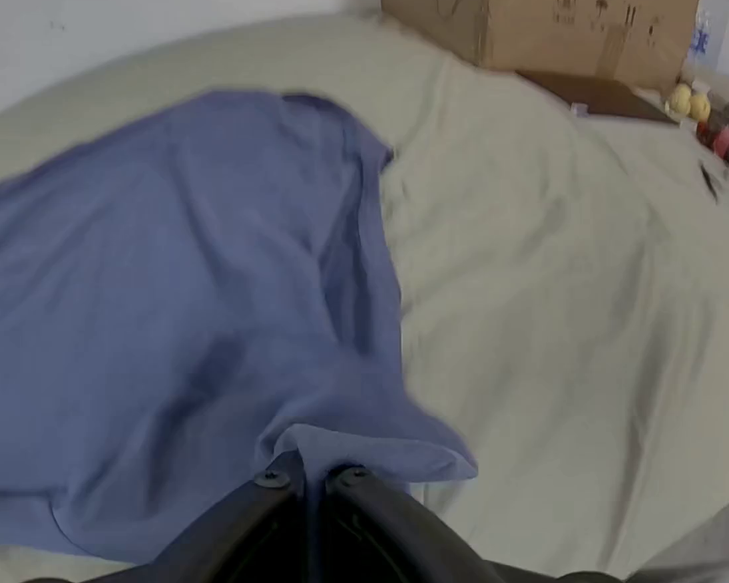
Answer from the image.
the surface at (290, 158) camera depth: 32.7cm.
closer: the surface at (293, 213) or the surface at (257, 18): The surface at (293, 213).
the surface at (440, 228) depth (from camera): 28.4cm.
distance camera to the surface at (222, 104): 37.1cm.
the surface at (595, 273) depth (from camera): 26.0cm.
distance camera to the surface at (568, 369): 21.3cm.
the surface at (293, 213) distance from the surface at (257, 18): 92.1cm.
